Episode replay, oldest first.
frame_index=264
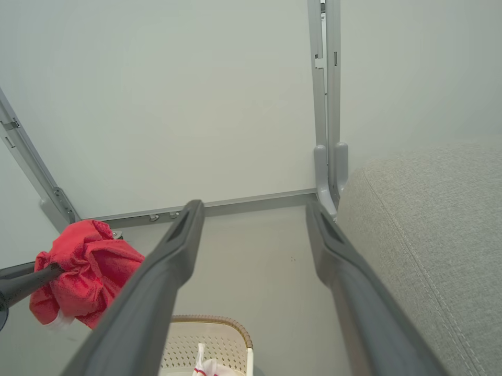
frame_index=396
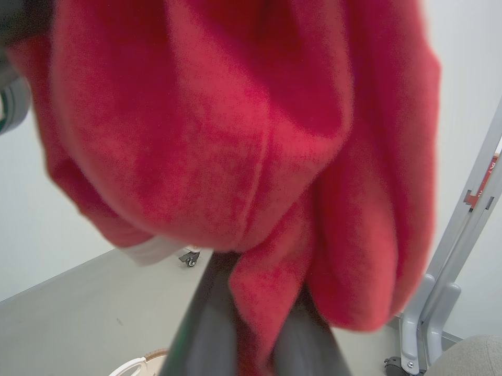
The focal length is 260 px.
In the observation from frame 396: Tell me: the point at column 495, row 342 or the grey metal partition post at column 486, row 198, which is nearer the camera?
The point at column 495, row 342.
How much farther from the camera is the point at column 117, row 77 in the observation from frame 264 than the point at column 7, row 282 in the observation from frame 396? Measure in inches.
5.8 in.
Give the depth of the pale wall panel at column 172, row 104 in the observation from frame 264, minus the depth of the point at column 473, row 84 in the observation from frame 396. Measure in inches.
6.6 in.
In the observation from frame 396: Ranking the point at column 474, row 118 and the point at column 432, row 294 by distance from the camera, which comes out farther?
The point at column 432, row 294.
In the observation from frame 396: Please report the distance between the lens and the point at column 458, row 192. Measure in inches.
26.0 in.
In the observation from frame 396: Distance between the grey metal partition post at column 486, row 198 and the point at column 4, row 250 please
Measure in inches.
46.4 in.
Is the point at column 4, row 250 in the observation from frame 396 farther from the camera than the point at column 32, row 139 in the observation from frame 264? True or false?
False.
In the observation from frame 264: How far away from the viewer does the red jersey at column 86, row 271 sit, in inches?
11.5 in.
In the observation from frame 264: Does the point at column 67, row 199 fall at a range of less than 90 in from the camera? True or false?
True.
